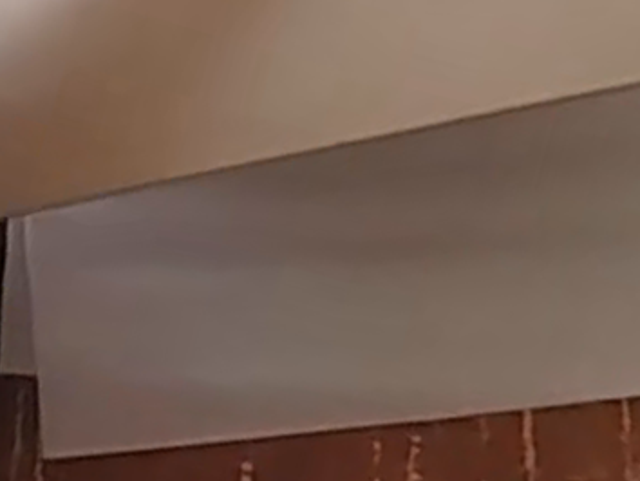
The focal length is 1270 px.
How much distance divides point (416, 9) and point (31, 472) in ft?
0.920

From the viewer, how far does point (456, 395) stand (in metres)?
0.606

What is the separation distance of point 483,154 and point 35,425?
25.1cm

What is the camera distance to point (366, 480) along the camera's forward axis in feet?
2.010

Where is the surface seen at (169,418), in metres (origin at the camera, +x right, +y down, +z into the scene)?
(-0.070, 0.082, 0.592)

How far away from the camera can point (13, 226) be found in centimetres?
58.8

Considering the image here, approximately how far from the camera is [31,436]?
60.4 cm

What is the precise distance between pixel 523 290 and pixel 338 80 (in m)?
0.175

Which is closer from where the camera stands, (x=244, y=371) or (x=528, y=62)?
(x=528, y=62)

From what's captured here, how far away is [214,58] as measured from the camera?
0.505 m

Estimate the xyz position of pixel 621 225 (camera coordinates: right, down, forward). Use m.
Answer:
(0.140, -0.008, 0.609)

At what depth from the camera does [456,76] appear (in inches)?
18.89

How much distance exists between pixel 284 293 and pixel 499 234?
0.349ft

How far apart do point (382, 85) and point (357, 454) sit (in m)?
0.209

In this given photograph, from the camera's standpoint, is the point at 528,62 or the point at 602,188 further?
the point at 602,188

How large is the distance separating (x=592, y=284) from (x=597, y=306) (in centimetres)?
1.0

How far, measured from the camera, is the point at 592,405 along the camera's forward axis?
2.060 ft

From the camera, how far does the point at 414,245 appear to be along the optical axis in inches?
24.37

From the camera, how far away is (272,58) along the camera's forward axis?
1.650ft

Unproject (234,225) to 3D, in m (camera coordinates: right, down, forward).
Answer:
(-0.042, -0.008, 0.616)
